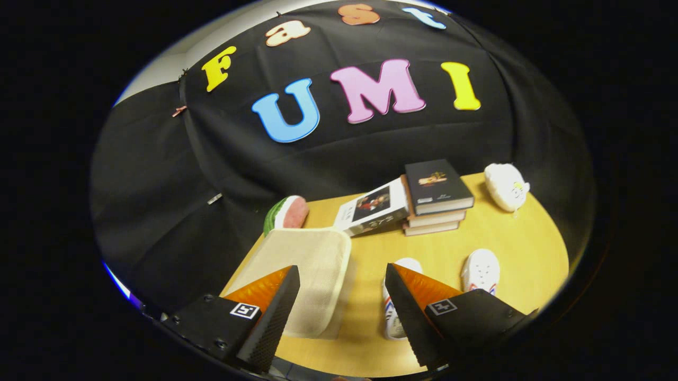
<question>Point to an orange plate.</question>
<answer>orange plate not visible</answer>
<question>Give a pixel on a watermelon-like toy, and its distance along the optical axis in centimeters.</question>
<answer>(x=287, y=214), 60.1 centimeters</answer>
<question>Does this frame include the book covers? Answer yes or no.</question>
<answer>yes</answer>
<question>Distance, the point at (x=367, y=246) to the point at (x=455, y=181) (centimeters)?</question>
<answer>36.0 centimeters</answer>
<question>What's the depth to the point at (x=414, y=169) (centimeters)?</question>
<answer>61.4 centimeters</answer>
